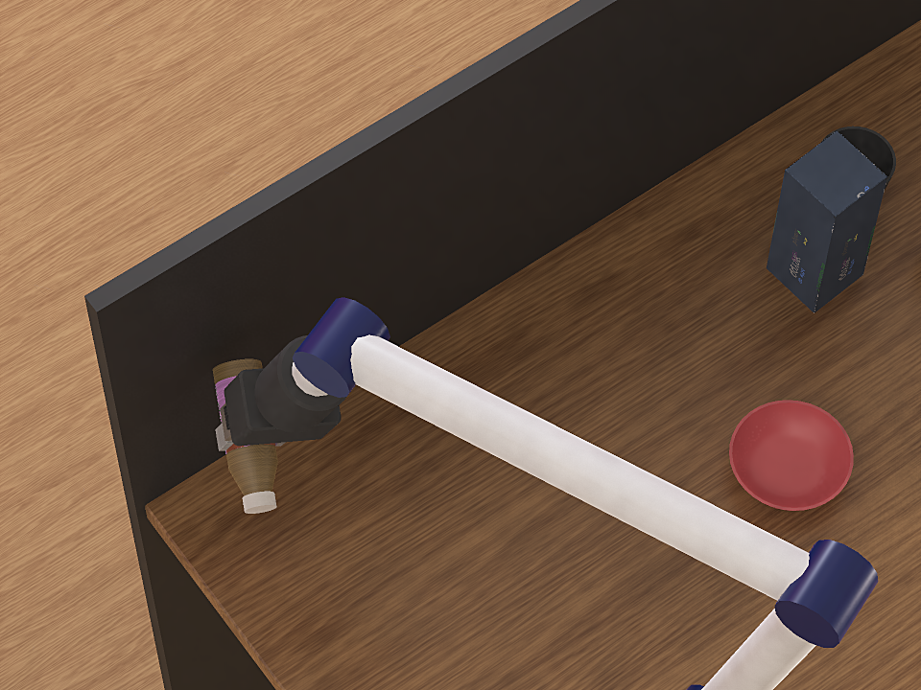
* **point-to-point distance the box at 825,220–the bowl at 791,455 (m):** 0.24
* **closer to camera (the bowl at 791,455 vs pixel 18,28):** bowl at 791,455
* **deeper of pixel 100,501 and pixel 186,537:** pixel 100,501
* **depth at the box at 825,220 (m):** 2.90
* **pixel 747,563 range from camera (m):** 2.32
